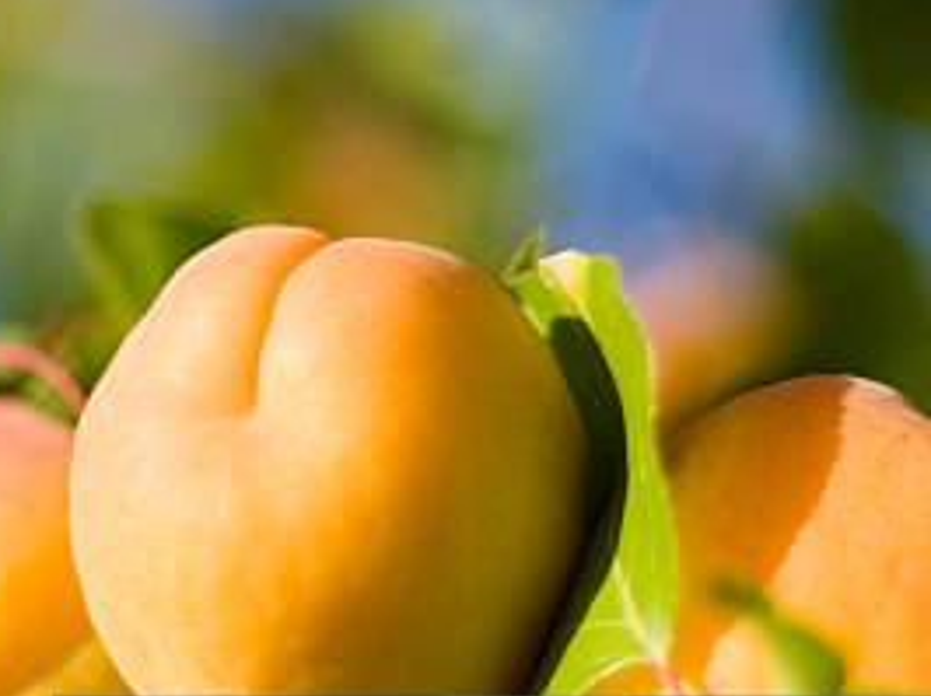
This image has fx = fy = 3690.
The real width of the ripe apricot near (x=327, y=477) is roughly 47 mm.
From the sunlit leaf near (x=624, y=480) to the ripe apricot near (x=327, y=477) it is 28 mm.
